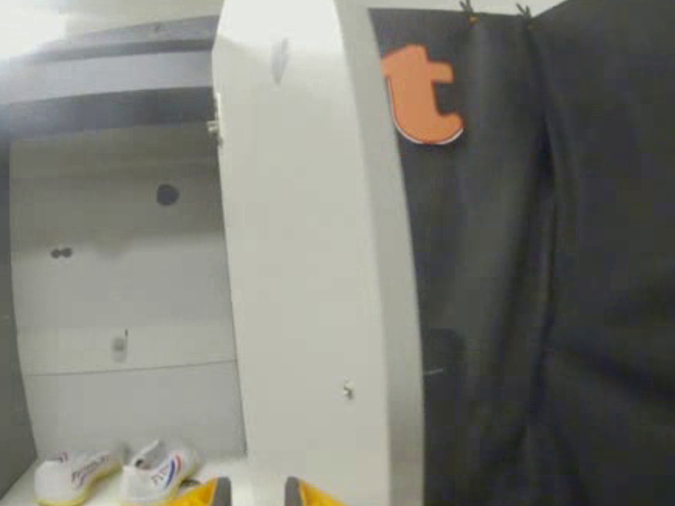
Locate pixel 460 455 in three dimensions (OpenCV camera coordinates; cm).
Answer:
(28.9, 51.1, 103.1)

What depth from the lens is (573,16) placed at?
94.3 cm

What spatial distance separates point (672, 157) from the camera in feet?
2.467

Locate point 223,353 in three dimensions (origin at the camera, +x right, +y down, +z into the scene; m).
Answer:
(-0.179, 0.184, 0.778)

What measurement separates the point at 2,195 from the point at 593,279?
1095mm

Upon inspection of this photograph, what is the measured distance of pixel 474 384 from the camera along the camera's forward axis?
1.029 m

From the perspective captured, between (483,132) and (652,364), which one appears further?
(483,132)

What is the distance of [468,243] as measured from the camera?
41.82 inches

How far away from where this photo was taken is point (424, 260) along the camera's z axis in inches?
41.61

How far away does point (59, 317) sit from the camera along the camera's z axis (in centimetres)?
70.6

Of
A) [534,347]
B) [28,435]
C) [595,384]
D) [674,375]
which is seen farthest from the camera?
[534,347]

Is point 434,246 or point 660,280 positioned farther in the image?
point 434,246

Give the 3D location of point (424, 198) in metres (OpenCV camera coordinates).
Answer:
(0.187, -0.132, 1.062)

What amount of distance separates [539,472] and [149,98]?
1.164m

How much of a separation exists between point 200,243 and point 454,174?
1.893 feet

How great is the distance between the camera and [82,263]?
0.730 metres

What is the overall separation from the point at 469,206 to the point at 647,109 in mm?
459

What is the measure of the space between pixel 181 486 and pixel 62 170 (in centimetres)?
59.3

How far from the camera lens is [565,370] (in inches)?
39.27

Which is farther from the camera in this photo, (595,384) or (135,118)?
(595,384)

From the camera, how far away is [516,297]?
1045 millimetres

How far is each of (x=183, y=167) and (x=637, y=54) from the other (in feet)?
2.940

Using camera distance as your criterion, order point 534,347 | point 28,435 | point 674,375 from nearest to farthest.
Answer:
1. point 28,435
2. point 674,375
3. point 534,347
